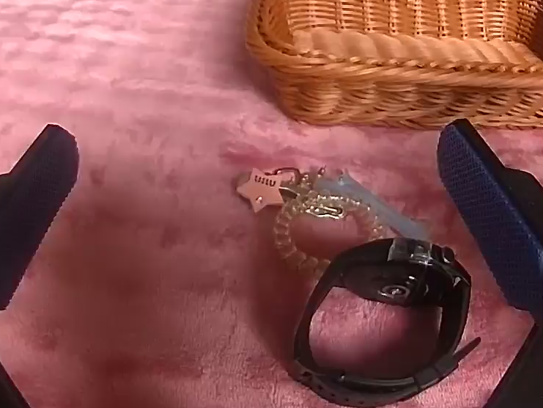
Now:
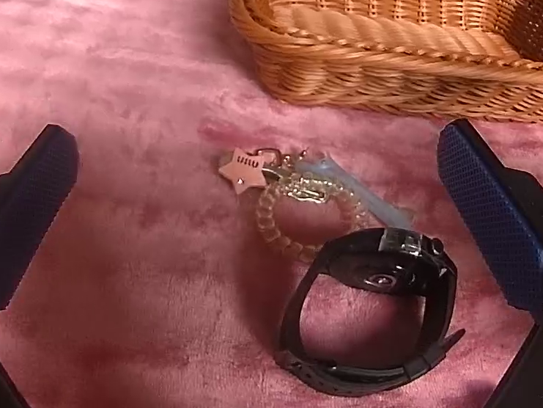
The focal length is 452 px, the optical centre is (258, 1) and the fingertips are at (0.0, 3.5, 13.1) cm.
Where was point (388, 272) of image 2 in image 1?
[401, 283]
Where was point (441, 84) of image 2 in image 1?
[457, 95]
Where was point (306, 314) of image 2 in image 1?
[320, 326]
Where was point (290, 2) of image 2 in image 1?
[310, 26]
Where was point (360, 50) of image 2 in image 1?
[371, 66]
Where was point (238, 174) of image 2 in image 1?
[256, 193]
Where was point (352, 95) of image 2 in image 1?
[370, 111]
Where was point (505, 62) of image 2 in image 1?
[520, 68]
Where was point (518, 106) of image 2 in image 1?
[540, 112]
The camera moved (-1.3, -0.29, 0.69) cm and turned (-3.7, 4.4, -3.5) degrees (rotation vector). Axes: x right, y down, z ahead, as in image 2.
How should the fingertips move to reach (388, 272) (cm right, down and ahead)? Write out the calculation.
Same point in image 1: (401, 283)
Lens distortion: noticeable, but triangulation still works here
Without the rotation = (401, 283) rotated by (3.7, -4.4, 3.5) degrees = (344, 246)
Shift in x = 344 − 388 = -44 px
Pixels from centre = 344 − 258 = 86 px
Depth = (focal length × move right − pixels from centre × move ahead) ÷ shift = (452 × (-1.3) − 86 × 0.69) ÷ (-44) = (-587.6 − 59.34) ÷ (-44) = -646.94 ÷ (-44) = 14.7 cm
Right of the camera ≈ 5.1 cm
Down from the camera ≈ 10.5 cm
From the fingertips = (right, down, depth) − fingertips = (5.1, 10.5, 14.7) − (0.0, 3.5, 13.1) = (5.1, 7.0, 1.6) cm
Between the fingers? no
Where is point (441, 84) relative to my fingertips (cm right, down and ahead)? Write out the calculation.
Same point in image 1: (457, 95)
Lens distortion: too large to triangulate
Depth ≈ 25.2 cm
Right of the camera ≈ 11.0 cm
Down from the camera ≈ 4.9 cm
From the fingertips = (right, down, depth) − fingertips = (11.0, 4.9, 25.2) − (0.0, 3.5, 13.1) = (11.0, 1.4, 12.1) cm
Between the fingers? no
